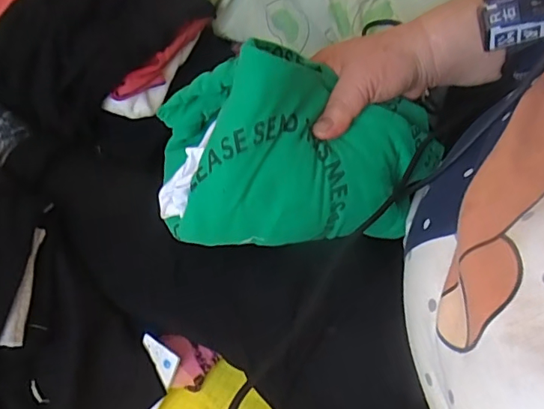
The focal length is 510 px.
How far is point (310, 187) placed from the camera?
0.38m

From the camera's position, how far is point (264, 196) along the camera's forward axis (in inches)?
14.44

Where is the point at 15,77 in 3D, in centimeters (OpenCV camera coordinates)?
(-28.9, -14.3, 57.4)

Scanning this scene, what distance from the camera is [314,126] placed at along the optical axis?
1.273ft

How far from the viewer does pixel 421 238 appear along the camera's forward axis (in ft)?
1.11

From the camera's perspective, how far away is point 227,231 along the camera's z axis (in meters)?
0.38

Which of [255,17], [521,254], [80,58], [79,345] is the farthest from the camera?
[255,17]

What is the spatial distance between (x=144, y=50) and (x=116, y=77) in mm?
46

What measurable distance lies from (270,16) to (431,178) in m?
0.34

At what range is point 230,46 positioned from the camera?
68.9 centimetres

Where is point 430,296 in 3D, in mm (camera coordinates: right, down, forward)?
(99, 57, 315)

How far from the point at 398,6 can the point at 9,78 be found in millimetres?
435

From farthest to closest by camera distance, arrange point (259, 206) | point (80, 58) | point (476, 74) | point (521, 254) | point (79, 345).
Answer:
1. point (80, 58)
2. point (79, 345)
3. point (476, 74)
4. point (259, 206)
5. point (521, 254)

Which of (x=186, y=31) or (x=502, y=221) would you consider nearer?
(x=502, y=221)

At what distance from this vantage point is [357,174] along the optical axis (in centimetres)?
38.9

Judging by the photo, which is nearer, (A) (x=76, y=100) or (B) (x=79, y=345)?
(B) (x=79, y=345)

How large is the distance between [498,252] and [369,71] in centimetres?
18.7

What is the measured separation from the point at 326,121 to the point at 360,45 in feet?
0.24

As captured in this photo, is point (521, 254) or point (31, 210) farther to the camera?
point (31, 210)

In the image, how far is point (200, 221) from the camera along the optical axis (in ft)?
1.23

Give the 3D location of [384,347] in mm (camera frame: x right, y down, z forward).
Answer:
(82, 104, 368)

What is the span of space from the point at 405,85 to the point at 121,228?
0.32 metres

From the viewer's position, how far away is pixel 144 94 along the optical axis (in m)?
0.59
